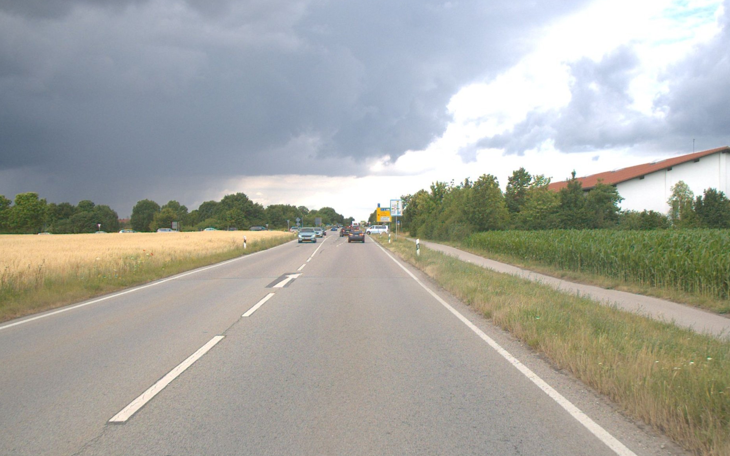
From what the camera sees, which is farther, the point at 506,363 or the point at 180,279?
the point at 180,279

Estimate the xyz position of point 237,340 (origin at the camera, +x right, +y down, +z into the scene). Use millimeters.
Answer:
(-1764, 1476, 8763)

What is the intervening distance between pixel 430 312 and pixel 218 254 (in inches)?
956

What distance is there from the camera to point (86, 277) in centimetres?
1578

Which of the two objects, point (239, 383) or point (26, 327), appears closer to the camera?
point (239, 383)

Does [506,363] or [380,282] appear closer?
[506,363]

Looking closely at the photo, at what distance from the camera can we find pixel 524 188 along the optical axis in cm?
6863

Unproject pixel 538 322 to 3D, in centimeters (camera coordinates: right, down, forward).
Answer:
(237, 123, 866)

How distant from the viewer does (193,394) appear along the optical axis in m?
5.90

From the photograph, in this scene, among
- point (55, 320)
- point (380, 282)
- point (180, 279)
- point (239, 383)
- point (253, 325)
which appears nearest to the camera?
point (239, 383)

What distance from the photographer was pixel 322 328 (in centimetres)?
974

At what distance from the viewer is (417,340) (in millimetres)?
8783

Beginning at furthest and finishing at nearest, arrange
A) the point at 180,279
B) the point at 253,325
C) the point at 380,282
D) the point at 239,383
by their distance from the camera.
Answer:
the point at 180,279 → the point at 380,282 → the point at 253,325 → the point at 239,383

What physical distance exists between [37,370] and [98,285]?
31.2 feet

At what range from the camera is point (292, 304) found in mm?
12878

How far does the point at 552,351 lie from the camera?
758 centimetres

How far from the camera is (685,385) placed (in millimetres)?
5001

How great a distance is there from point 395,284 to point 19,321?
9356 millimetres

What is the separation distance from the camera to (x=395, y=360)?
7.45m

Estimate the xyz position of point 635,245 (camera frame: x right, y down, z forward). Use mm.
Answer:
(9377, 588, 21909)

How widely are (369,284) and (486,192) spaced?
46193 millimetres

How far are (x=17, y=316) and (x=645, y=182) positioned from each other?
70856mm

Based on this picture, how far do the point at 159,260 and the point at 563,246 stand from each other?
17.2 meters
